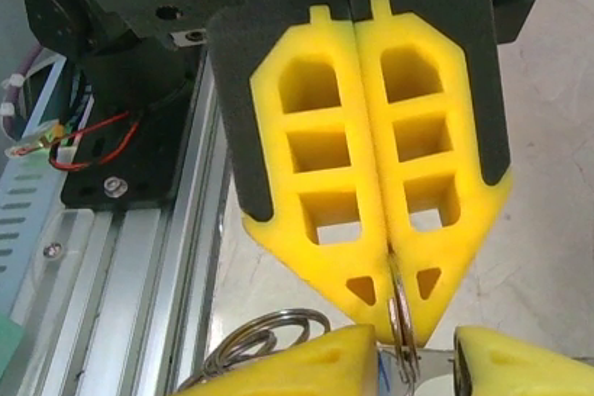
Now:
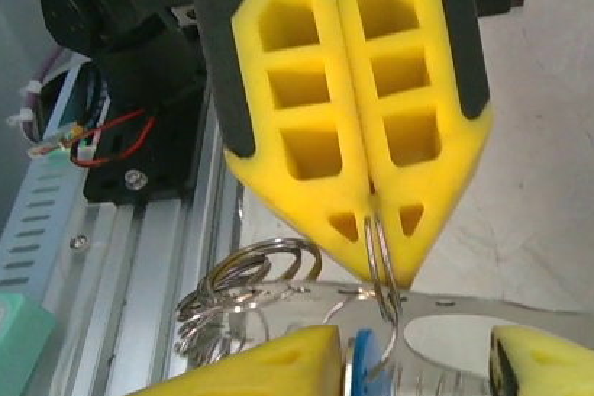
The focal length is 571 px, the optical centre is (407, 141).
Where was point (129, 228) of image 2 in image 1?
[106, 236]
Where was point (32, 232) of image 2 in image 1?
[6, 236]
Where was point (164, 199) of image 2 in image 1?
[144, 208]
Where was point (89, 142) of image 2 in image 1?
[69, 144]
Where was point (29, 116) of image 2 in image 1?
[10, 111]
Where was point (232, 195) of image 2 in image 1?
[214, 207]
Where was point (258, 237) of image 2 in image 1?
[237, 255]
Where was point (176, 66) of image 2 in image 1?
[163, 71]
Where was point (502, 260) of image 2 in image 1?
[483, 295]
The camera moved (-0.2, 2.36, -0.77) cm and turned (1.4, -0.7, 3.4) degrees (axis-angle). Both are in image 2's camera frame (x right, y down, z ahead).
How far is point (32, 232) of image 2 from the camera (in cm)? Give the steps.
Match in image 1: (6, 236)
Lens distortion: small
Corrected for the turn = (6, 236) rotated by (-1.4, 0.7, -3.4) degrees = (21, 273)
Parallax in y = 273 − 232 = 41 px
Pixels from centre = 273 − 141 = 132 px
Depth = (focal length × move down − pixels from centre × move ahead) / parallax = (571 × 2.36 − 132 × (-0.77)) / 41 = (1347.56 − (-101.64)) / 41 = 1449.2 / 41 = 35.3 cm
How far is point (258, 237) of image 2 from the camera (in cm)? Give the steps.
Match in image 1: (237, 255)
Lens distortion: small
Corrected for the turn = (237, 255) rotated by (-1.4, 0.7, -3.4) degrees = (251, 279)
Parallax in y = 279 − 237 = 42 px
Pixels from centre = 279 − 141 = 138 px
Depth = (focal length × move down − pixels from centre × move ahead) / parallax = (571 × 2.36 − 138 × (-0.77)) / 42 = (1347.56 − (-106.26)) / 42 = 1453.82 / 42 = 34.6 cm
